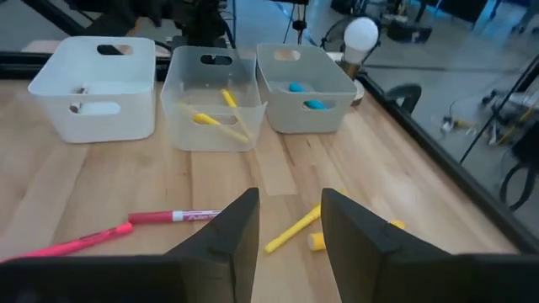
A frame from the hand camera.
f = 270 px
Which direction, left or right, would a camera pan that heads toward the red-and-white marker @ column 171, row 215?
Answer: left
A gripper starting at the camera moves straight at a fixed speed. Which of the red-and-white marker @ column 171, row 215 or the thicker yellow marker @ column 227, row 95 takes less time to reach?
Answer: the red-and-white marker
For the thicker yellow marker @ column 227, row 95 and the red-and-white marker @ column 171, row 215 to be equally far from the camera by moving only the thicker yellow marker @ column 227, row 95, should the thicker yellow marker @ column 227, row 95 go away from the camera or toward the camera?
Answer: toward the camera
